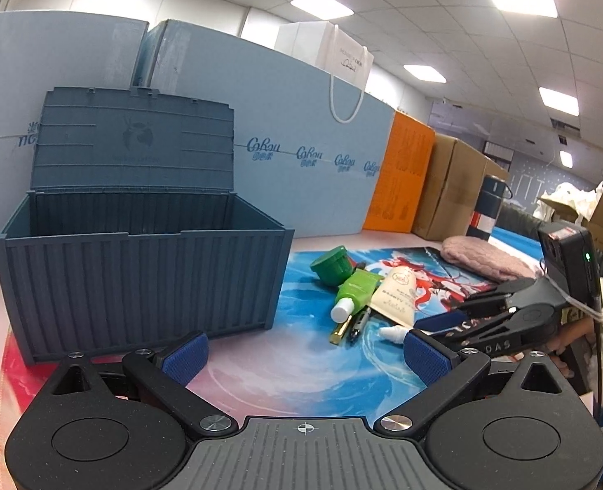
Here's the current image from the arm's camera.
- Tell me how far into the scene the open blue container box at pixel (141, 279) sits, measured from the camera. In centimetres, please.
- 17.5 cm
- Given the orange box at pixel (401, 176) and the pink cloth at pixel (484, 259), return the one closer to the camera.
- The pink cloth
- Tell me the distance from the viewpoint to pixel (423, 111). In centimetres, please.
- 564.8 cm
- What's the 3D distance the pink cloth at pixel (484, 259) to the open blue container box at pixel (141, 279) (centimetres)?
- 61.0 cm
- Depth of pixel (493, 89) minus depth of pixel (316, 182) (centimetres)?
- 312.4 cm
